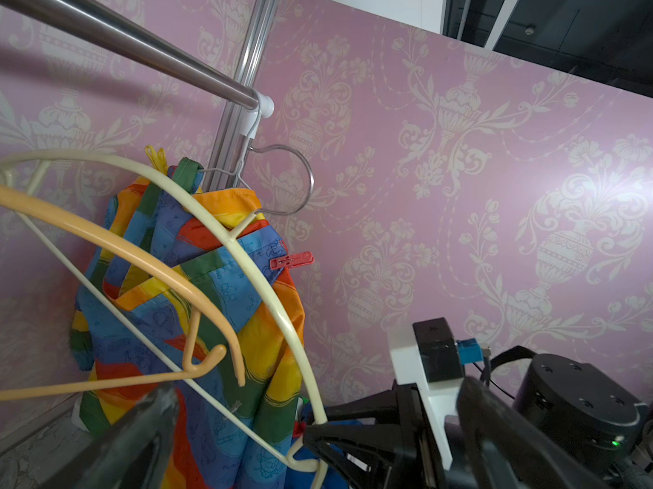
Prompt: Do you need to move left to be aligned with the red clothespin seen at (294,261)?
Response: Yep

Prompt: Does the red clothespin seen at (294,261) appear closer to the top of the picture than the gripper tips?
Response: Yep

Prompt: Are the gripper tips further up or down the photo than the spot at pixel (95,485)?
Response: Up

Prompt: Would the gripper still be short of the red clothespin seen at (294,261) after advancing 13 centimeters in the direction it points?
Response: Yep

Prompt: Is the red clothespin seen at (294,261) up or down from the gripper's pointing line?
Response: Down

